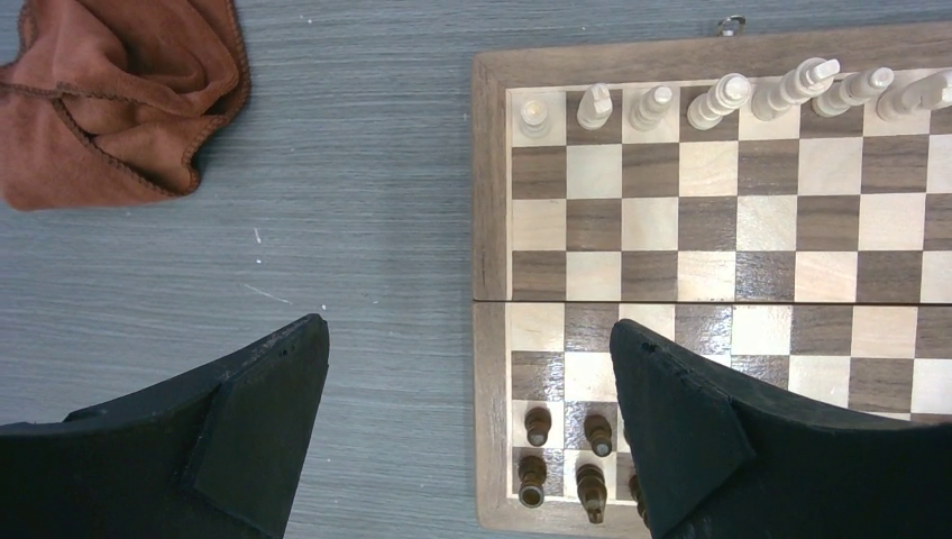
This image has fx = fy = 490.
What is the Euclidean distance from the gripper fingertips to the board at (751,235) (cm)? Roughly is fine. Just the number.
19

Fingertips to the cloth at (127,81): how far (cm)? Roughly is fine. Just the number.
25

